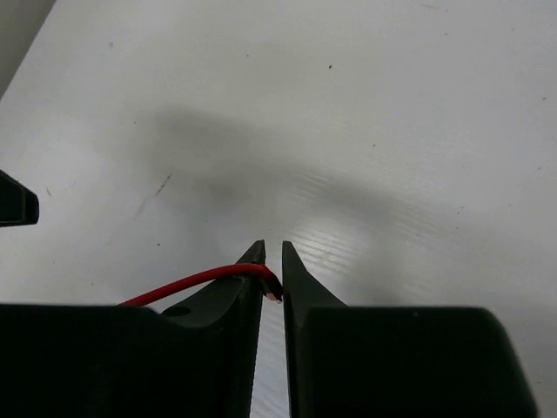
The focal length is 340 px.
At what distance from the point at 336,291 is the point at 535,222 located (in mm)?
114

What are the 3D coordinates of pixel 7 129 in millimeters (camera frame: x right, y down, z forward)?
(-333, -92, 404)

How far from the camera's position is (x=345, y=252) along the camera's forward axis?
0.212 metres

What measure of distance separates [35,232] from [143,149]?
0.468ft

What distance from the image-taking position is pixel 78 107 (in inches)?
14.19

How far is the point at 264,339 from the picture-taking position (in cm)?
21.6

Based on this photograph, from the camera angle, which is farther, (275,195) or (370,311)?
(275,195)

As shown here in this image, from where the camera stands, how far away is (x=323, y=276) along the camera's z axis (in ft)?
0.699

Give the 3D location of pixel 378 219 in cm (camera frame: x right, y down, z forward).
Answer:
(5.6, 0.8, 21.0)

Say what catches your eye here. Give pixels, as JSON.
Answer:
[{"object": "red cable", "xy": [196, 280]}]

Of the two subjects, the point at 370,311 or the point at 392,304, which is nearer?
the point at 370,311

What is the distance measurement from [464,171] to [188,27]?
0.929 feet

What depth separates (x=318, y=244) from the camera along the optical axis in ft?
0.721

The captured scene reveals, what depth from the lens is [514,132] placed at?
0.194 metres

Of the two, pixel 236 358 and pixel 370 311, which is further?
pixel 236 358

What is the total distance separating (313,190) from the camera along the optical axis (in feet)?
0.760

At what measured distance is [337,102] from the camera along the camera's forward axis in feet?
0.800

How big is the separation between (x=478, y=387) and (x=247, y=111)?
10.38 inches
